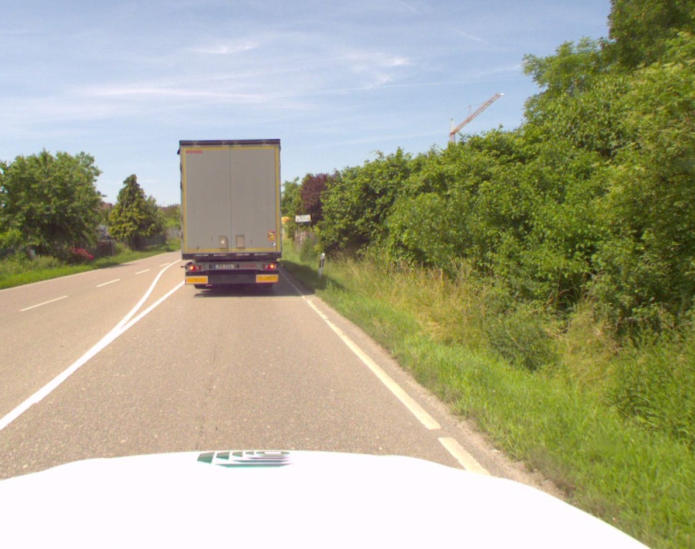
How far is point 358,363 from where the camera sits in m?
6.90

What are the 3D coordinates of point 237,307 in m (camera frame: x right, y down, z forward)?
(-2.44, 0.70, 12.03)

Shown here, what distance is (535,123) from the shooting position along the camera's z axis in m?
15.4

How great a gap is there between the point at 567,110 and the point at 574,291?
5.70m

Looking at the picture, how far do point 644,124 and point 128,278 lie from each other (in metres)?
17.8

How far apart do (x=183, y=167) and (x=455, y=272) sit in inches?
269

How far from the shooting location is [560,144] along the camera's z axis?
1189 cm

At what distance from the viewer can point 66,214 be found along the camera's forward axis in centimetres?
2920

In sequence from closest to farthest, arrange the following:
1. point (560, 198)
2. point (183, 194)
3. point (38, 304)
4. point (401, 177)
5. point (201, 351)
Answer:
1. point (201, 351)
2. point (560, 198)
3. point (38, 304)
4. point (183, 194)
5. point (401, 177)

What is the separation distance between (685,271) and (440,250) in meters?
5.23

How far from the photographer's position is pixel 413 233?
42.1 feet

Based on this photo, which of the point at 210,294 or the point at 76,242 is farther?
the point at 76,242

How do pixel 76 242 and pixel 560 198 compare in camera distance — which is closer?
pixel 560 198

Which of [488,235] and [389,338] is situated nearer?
[389,338]

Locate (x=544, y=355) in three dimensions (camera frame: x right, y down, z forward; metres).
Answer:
(2.55, 1.07, 8.54)

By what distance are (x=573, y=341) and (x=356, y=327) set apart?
3222mm

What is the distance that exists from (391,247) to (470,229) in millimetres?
4422

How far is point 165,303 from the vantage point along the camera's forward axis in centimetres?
1280

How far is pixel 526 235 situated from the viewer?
35.4 feet

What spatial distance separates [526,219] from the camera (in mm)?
11679

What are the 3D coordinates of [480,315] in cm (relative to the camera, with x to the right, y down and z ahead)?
(211, 65, 1028)

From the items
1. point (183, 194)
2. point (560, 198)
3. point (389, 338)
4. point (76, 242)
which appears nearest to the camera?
point (389, 338)

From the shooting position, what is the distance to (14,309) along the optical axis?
453 inches
